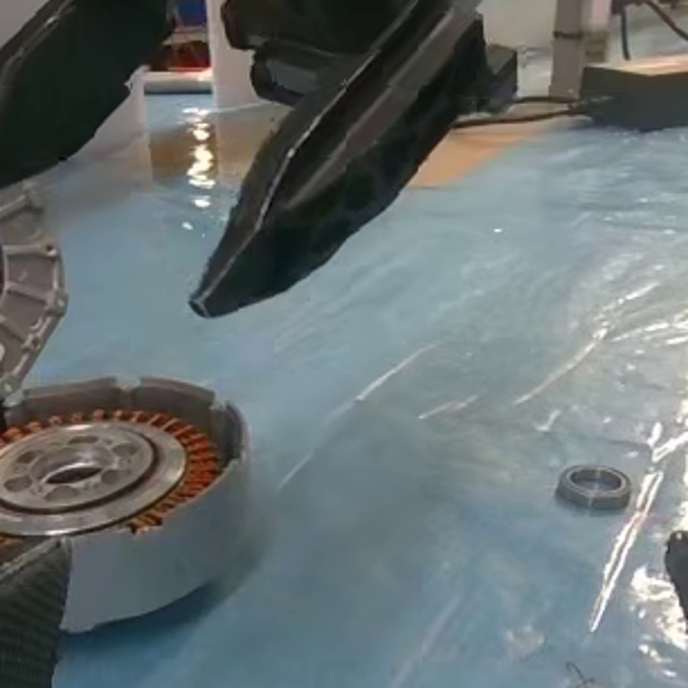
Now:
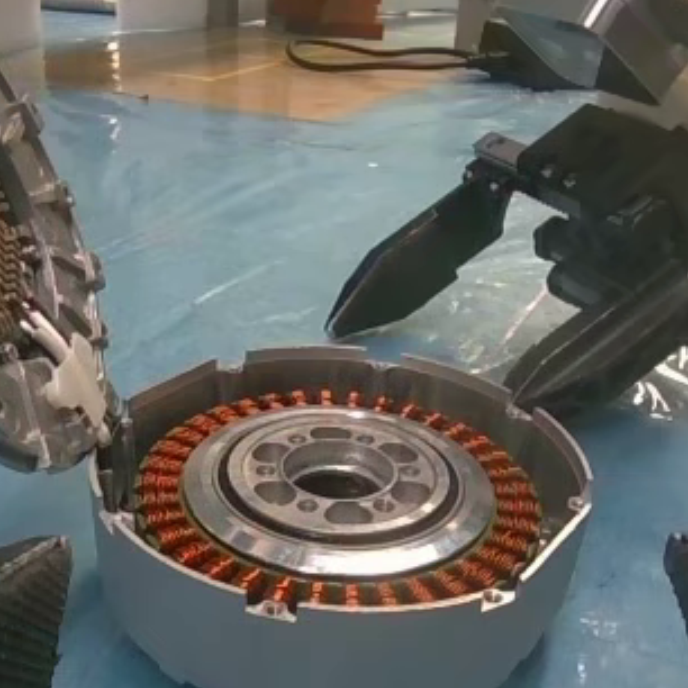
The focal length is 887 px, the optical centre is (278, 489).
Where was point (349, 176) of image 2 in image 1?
[475, 244]
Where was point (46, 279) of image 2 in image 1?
moved
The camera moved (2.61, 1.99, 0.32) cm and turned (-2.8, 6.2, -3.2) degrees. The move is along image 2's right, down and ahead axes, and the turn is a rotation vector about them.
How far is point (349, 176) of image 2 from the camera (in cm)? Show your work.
In image 1: (475, 244)
Lens distortion: small
With the camera's turn undone = (475, 244) rotated by (2.8, -6.2, 3.2) degrees = (393, 211)
Shift in x = 393 - 349 = 44 px
Pixels from centre = 393 - 278 = 115 px
Depth = (focal length * move right - pixels from centre * move ahead) / shift = (887 * 2.61 - 115 * 0.32) / 44 = (2315.07 - 36.8) / 44 = 2278.27 / 44 = 51.8 cm
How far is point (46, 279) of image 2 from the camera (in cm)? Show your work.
In image 1: it moved, so can't triangulate
Estimated depth ~ 18.0 cm
